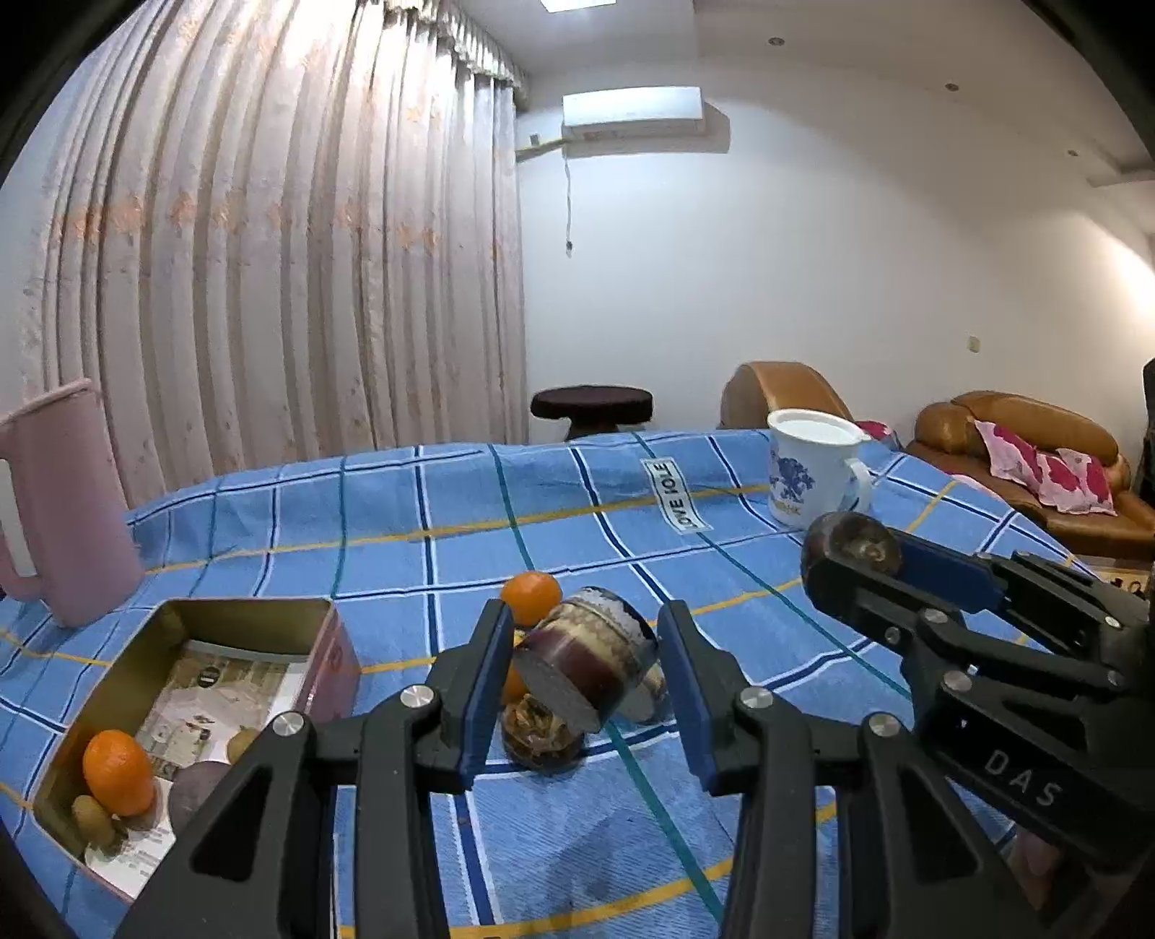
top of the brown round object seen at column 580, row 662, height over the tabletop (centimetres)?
Roughly 10.3 cm.

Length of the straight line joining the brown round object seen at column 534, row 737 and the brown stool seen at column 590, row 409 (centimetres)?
Roughly 198.5 cm.

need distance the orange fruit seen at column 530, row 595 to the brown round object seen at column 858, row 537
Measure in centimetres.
Roughly 18.9 cm.

